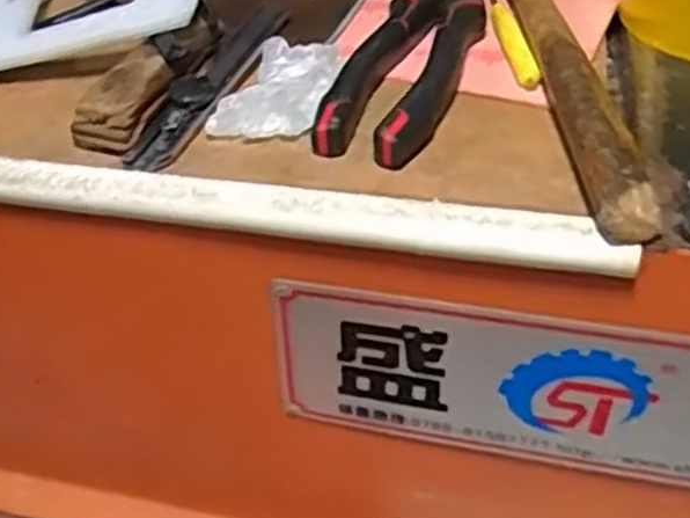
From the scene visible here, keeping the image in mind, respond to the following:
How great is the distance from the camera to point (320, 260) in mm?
406

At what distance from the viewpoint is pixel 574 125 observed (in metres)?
0.400

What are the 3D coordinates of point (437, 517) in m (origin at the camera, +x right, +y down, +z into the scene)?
(0.049, 0.142, 0.531)

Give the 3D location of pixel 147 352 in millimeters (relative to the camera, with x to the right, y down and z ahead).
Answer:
(-109, 51, 498)

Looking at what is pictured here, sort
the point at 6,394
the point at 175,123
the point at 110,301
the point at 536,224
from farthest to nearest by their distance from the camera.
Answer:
the point at 6,394 → the point at 110,301 → the point at 175,123 → the point at 536,224

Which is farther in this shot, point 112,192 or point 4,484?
point 4,484

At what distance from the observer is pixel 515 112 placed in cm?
43.9

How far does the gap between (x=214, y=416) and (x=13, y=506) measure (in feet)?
0.550

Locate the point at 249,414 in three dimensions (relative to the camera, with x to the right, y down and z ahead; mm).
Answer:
(-54, 86, 516)

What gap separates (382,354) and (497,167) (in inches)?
4.07

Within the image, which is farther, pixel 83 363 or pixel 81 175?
pixel 83 363

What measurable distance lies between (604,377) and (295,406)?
0.154 metres

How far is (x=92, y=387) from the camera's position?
52.9 cm

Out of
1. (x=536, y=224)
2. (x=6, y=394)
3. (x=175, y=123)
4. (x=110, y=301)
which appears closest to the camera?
(x=536, y=224)

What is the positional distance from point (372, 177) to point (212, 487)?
0.258 m

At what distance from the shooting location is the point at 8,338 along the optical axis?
1.662 ft

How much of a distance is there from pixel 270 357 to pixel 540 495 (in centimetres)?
15.3

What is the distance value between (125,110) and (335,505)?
0.885 ft

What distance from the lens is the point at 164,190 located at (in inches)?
15.61

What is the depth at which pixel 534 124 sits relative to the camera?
433mm

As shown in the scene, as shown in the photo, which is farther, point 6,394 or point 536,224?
point 6,394

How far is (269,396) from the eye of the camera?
0.500 m

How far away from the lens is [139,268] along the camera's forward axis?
43.7 centimetres
